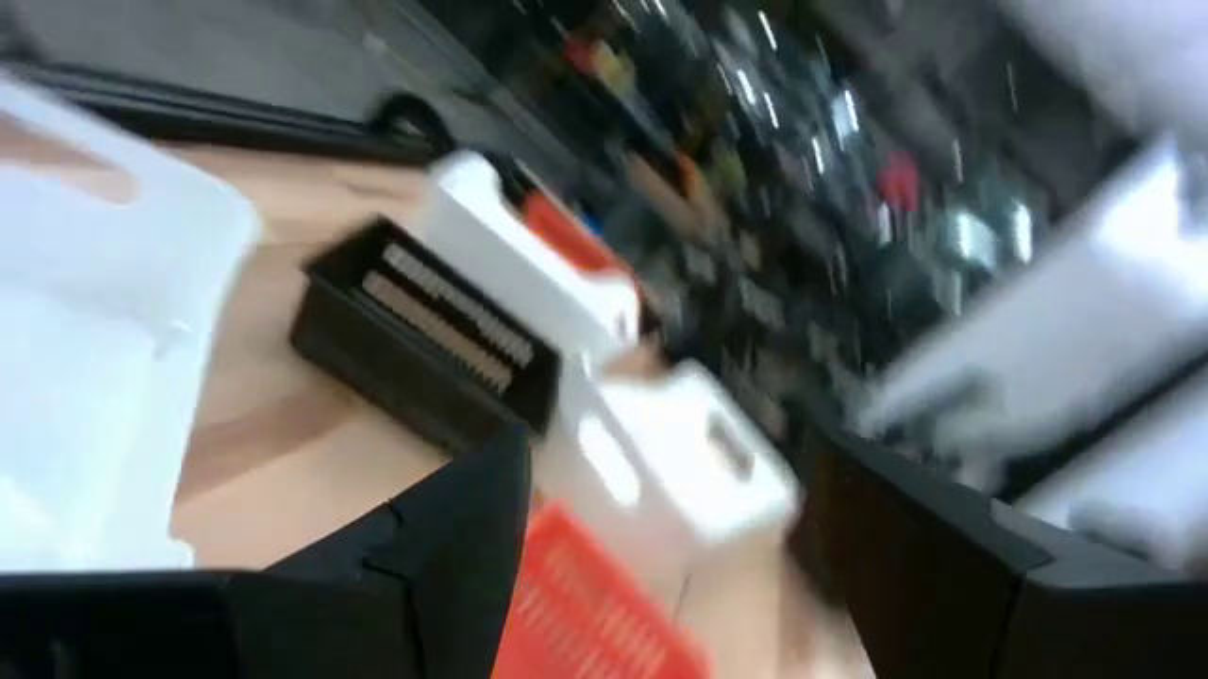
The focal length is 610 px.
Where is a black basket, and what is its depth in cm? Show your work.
Location: (459, 389)
Edge pixels: (310, 264), (547, 424)
Span in pixels = sqrt((547 - 310)^2 + (424 - 264)^2) = 286 px
True span ≈ 16.4 cm
Distance = focal length * true span / span in pixels = 610 * 16.4 / 286 = 35.0 cm
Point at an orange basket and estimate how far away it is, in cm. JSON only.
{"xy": [589, 630], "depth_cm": 29.2}
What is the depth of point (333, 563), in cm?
6.0
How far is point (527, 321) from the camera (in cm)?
45.8
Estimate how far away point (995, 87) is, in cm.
346.3
